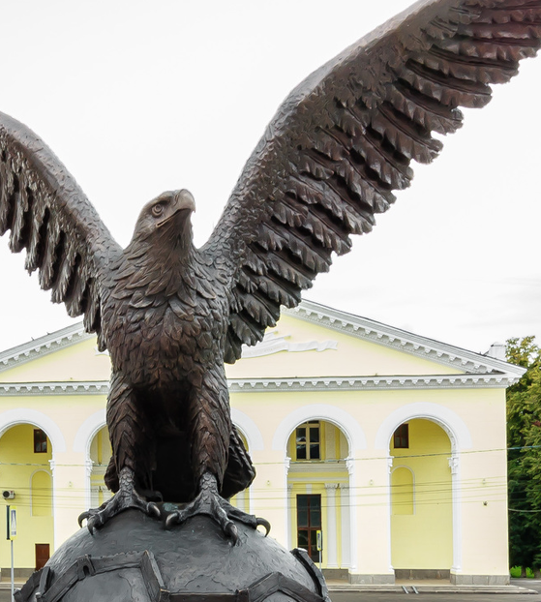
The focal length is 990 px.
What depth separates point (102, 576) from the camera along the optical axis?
5.38 m

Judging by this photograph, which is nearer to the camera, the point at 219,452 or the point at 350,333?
the point at 219,452

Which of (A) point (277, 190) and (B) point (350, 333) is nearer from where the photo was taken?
(A) point (277, 190)

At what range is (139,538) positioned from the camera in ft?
18.0

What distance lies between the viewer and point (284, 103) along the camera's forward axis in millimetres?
6194

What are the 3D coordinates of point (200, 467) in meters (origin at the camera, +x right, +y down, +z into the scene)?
(-0.41, 0.98, 5.81)

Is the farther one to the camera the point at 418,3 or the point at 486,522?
the point at 486,522

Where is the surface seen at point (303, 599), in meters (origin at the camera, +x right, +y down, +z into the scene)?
(0.18, 1.67, 5.57)

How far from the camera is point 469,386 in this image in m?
39.5

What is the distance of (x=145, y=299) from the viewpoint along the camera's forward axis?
5673mm

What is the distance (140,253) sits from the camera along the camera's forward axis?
18.6 ft

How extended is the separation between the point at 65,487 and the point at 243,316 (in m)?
34.5

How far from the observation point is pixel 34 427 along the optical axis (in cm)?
4430

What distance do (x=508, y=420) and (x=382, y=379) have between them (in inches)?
542

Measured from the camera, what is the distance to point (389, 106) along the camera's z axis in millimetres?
6436

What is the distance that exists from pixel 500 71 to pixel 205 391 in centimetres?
272

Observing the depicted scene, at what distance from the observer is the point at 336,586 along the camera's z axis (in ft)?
128

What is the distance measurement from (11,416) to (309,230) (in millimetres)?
35181

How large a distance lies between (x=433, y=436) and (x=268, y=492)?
29.6 ft

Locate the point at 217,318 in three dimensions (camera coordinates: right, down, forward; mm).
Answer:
(-315, 105, 5839)

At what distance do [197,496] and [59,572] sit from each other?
89cm
